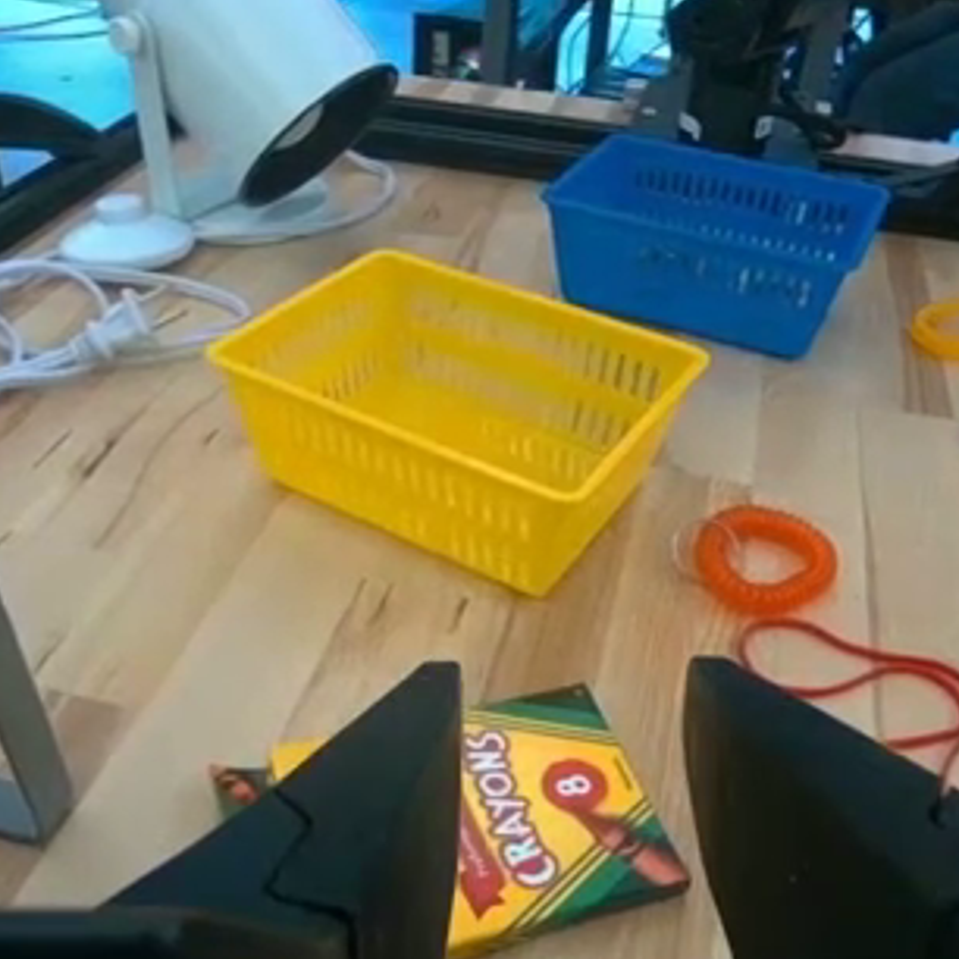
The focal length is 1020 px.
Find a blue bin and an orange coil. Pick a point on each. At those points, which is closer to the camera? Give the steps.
Blue bin: at (712, 239), depth ≈ 46.6 cm
Orange coil: at (747, 521), depth ≈ 38.7 cm
Comparison: 38.7 < 46.6
Answer: orange coil
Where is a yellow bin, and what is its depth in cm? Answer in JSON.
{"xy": [455, 402], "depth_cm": 43.8}
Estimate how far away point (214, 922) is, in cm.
3.6
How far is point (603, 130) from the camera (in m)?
0.69
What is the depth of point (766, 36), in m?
0.58
